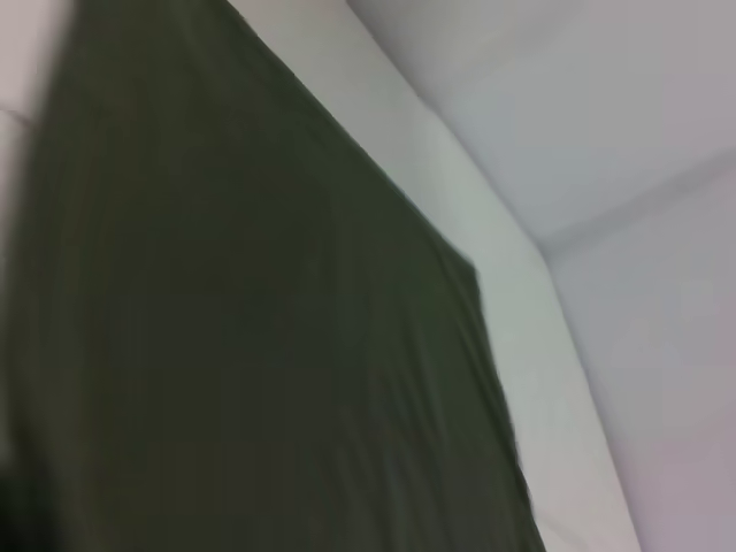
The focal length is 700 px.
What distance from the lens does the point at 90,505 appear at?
25.3 centimetres

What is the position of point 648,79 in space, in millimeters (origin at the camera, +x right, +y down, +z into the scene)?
(410, -287, 1008)

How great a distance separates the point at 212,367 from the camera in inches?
13.73

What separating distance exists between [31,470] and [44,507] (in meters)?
0.01

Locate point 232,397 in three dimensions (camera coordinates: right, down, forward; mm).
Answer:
(-64, 59, 353)

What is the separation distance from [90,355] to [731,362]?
94.2cm

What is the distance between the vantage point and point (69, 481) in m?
0.25

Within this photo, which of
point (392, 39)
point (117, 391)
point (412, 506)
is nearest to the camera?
point (117, 391)

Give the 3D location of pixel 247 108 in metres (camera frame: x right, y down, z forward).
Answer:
(-0.081, -0.124, 0.506)

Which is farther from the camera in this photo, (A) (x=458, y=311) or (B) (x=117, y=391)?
(A) (x=458, y=311)

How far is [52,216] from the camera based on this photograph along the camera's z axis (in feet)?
1.01

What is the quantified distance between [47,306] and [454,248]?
55.3cm

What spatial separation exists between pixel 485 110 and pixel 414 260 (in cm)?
45.1

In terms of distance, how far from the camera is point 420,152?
863 millimetres

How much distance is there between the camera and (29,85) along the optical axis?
336 millimetres

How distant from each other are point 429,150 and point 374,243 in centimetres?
34.2

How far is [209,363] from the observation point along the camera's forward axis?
1.143 feet

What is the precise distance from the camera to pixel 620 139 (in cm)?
108.2

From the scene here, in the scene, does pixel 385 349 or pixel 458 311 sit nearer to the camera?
pixel 385 349

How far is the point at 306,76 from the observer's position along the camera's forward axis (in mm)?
647

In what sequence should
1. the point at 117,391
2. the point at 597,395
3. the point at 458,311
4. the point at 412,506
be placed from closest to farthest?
1. the point at 117,391
2. the point at 412,506
3. the point at 458,311
4. the point at 597,395

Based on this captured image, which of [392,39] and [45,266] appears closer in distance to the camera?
[45,266]

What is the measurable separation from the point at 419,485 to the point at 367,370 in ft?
0.28
